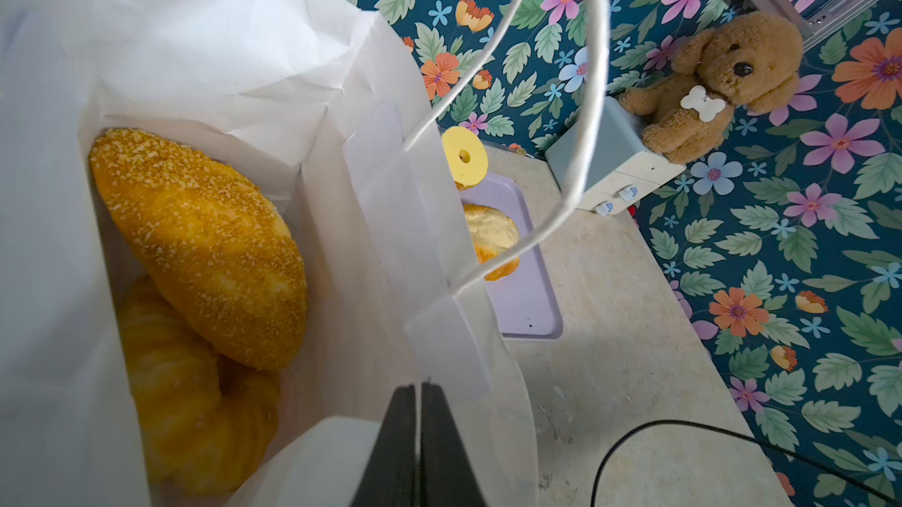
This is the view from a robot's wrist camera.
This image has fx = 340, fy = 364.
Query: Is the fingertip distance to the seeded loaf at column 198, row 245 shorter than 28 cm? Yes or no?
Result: Yes.
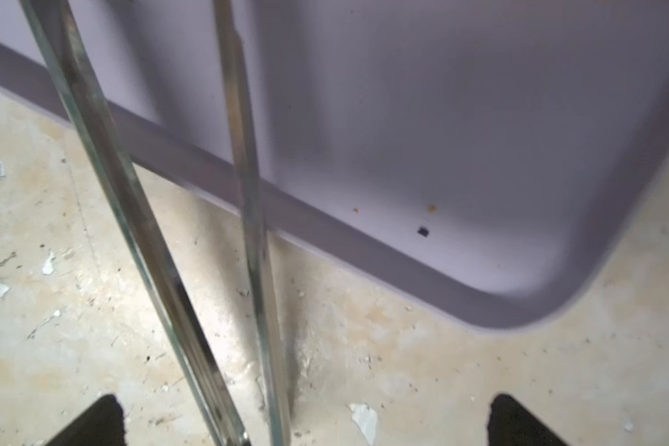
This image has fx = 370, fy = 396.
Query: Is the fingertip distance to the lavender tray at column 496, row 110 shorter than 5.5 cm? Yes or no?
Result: No.
